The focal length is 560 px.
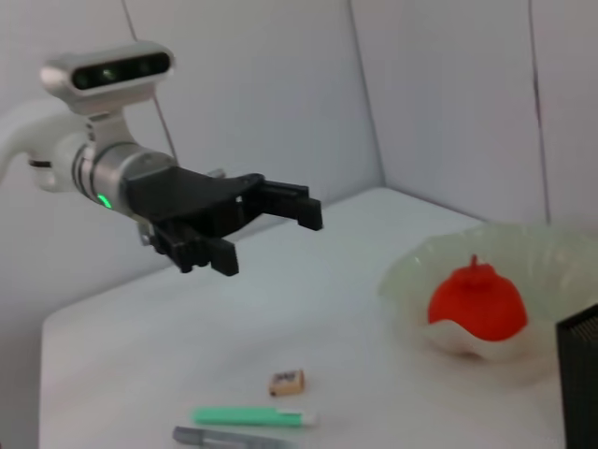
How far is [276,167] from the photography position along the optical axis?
954 millimetres

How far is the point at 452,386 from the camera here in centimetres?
49.5

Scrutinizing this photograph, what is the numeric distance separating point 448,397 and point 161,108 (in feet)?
1.963

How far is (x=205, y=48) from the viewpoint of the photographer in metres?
0.860

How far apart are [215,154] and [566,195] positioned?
0.521 meters

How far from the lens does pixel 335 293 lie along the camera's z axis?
69.9 centimetres

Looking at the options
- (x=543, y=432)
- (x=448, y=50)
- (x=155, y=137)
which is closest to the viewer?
(x=543, y=432)

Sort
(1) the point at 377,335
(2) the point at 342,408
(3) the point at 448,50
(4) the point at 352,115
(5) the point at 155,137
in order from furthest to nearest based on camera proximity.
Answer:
(4) the point at 352,115 > (5) the point at 155,137 > (3) the point at 448,50 > (1) the point at 377,335 > (2) the point at 342,408

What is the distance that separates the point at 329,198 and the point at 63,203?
0.434 m

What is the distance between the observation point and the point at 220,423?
20.49 inches

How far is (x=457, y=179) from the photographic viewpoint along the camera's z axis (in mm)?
814

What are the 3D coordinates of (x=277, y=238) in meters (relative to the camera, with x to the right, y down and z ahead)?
(-0.044, 0.022, 0.909)

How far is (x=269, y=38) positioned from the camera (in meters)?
0.894

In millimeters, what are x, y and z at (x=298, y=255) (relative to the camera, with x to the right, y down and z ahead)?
(-10, 44, 828)

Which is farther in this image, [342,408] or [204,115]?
[204,115]

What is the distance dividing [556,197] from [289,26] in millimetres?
493

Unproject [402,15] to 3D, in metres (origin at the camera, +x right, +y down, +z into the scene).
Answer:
(0.136, -0.295, 0.800)

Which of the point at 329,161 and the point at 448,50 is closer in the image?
the point at 448,50

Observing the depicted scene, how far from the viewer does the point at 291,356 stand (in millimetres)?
594

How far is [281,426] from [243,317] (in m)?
0.216

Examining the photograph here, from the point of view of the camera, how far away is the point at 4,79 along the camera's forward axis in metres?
0.767

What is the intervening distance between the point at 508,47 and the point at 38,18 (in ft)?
1.975
